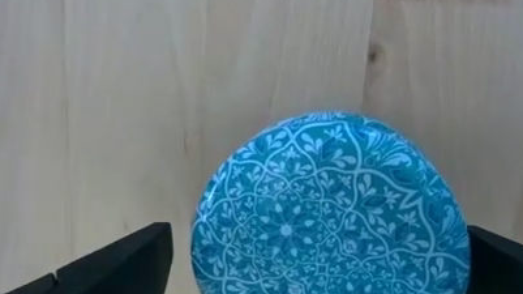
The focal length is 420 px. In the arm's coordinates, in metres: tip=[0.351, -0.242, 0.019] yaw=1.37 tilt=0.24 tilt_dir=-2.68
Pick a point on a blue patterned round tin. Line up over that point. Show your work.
Blue patterned round tin: pixel (330, 247)
Spot straight below the gripper: (311, 242)
Error right in the image ≈ 0.005 m
Error up in the image ≈ 0.003 m
Image right, in the arm's axes = (cos(yaw), sin(yaw)) = (cos(1.37), sin(1.37)) = (0.199, 0.980)
Image up, in the arm's axes = (-sin(yaw), cos(yaw)) = (-0.980, 0.199)
Move = error right × image right + error up × image up = 0.005 × (0.199, 0.980) + 0.003 × (-0.980, 0.199) = (-0.002, 0.005) m
Target = tip + move = (0.351, -0.242) + (-0.002, 0.005) = (0.349, -0.237) m
Distance to move = √((-0.002)² + 0.005²) = 0.005 m
Already lined up (within 0.02 m)? 0.005 < 0.02, so yes
